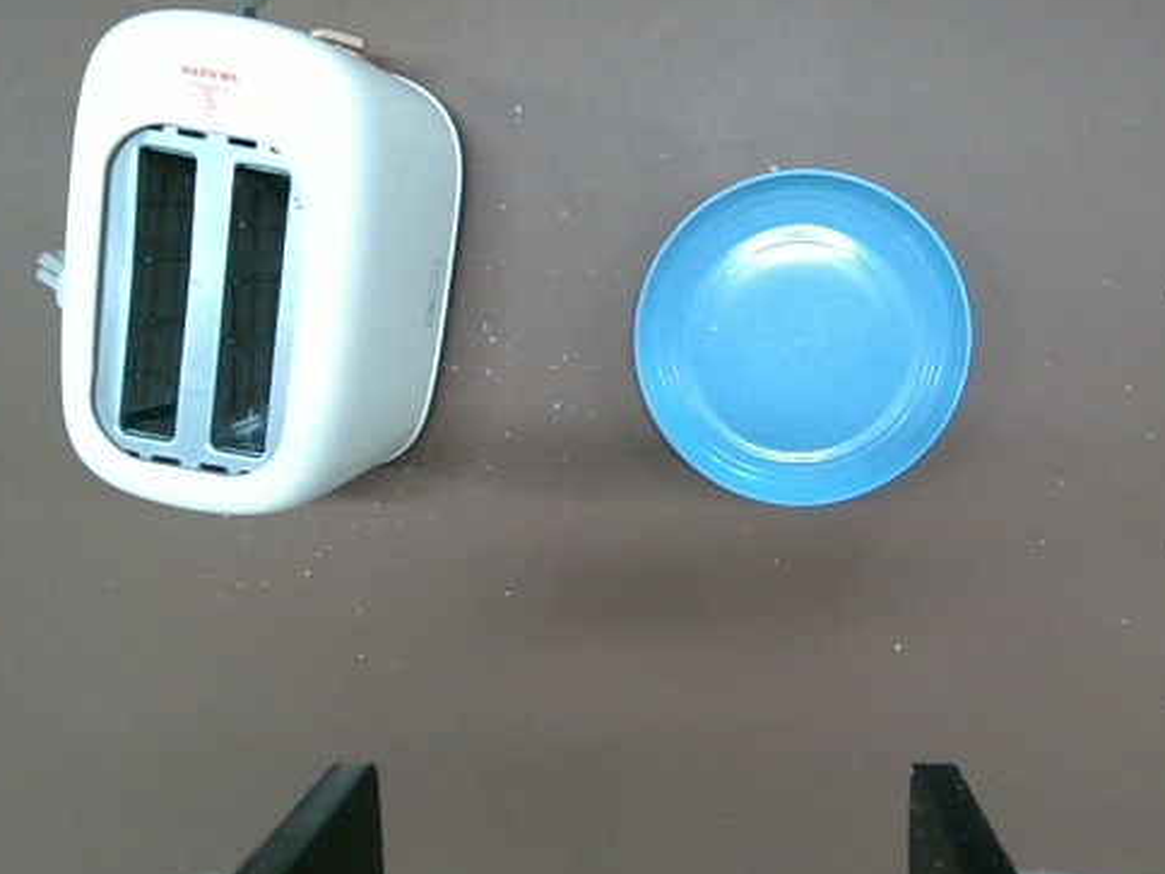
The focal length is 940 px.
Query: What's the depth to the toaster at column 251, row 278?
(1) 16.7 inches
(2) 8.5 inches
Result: (1) 16.7 inches
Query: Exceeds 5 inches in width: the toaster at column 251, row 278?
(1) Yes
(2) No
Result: (1) Yes
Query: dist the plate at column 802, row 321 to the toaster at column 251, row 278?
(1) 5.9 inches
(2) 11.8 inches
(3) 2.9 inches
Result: (2) 11.8 inches
